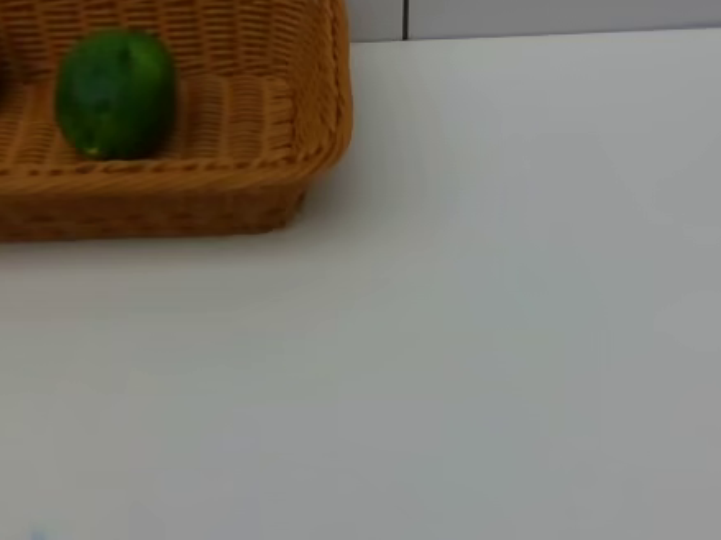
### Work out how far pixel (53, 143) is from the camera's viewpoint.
605 millimeters

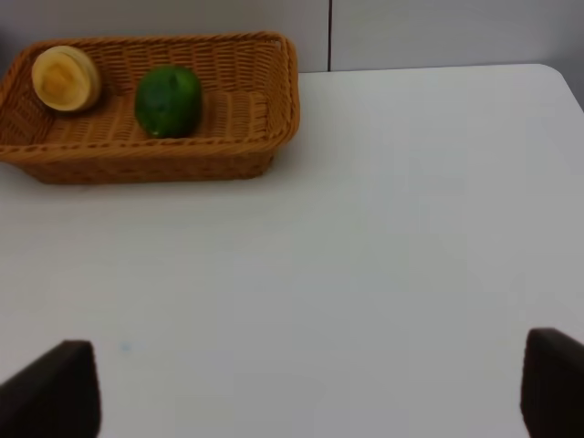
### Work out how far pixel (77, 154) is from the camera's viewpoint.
482 millimeters

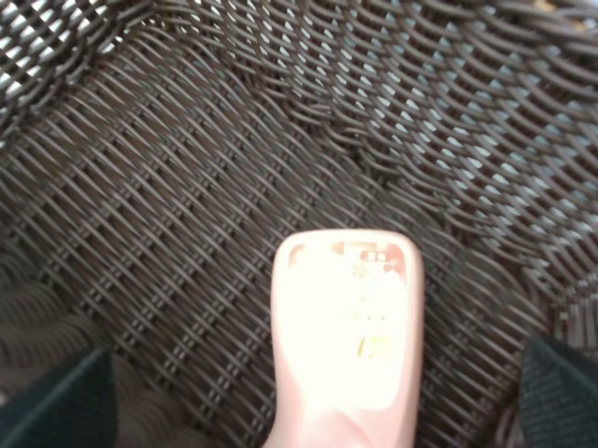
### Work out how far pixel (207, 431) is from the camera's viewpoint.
238 millimeters

